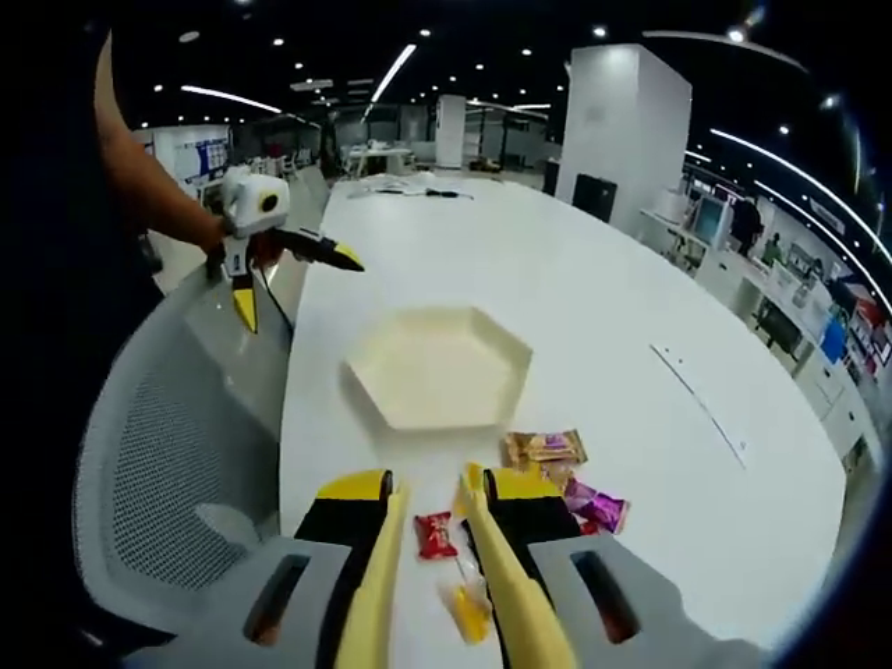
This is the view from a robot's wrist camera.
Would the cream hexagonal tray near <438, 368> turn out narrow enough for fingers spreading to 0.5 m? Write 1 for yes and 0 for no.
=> 1
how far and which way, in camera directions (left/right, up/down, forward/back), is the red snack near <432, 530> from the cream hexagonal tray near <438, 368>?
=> 0.004 m to the left, 0.122 m down, 0.154 m back
